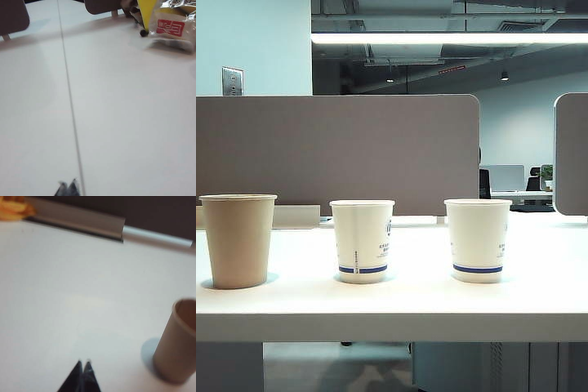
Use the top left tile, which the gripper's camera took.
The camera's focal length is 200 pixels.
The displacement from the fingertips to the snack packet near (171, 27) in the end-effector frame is 172mm right, 2mm up and 380mm forward.
